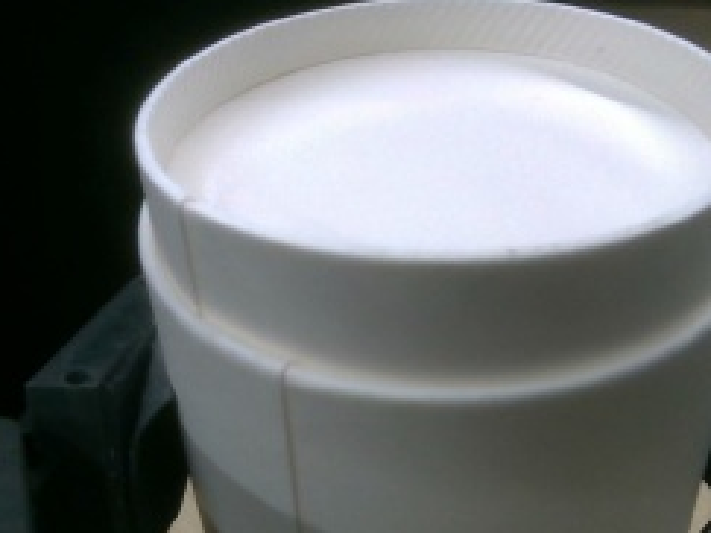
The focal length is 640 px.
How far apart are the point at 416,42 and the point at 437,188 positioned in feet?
0.108

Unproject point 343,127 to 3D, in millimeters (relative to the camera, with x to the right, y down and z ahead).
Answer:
(-1, -17, 78)

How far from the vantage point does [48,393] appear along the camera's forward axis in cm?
6.9

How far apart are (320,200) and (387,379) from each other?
0.024 m

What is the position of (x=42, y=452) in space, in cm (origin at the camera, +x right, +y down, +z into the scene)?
(-3.4, 2.0, 7.1)

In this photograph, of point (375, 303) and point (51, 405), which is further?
point (51, 405)

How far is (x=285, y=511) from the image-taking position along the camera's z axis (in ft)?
0.204

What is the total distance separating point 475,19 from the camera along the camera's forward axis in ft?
0.290

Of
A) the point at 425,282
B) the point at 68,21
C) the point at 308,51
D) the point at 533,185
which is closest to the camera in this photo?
the point at 425,282

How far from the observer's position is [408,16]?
0.089m

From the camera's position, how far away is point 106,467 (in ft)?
0.231

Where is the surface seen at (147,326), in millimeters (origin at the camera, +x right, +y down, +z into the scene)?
(-26, 7, 80)

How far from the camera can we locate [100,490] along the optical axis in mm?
72

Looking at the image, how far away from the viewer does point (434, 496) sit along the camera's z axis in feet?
0.182

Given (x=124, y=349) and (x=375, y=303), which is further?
(x=124, y=349)

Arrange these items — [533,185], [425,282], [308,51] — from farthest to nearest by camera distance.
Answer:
[308,51]
[533,185]
[425,282]

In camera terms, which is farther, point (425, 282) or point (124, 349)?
point (124, 349)

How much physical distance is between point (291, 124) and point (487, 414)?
4.4 cm

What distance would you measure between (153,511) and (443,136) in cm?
5.7

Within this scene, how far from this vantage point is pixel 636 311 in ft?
0.165

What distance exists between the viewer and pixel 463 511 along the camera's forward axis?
0.056 meters
